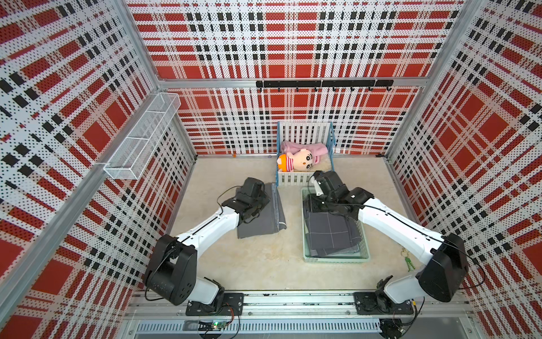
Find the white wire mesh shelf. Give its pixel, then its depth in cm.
(129, 160), 69.9 cm
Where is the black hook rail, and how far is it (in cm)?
(315, 84), 89.3 cm
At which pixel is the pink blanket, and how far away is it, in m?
(286, 147), 1.079 m
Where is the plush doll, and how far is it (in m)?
(303, 160), 1.026 m
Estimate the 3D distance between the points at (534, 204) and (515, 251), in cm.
15.2
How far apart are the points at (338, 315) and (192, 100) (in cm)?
109.9
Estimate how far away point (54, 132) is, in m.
0.515
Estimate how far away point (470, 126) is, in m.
0.740
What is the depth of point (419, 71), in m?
0.902
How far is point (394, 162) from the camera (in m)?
1.239
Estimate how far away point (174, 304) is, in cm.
42.4
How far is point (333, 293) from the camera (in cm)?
78.3
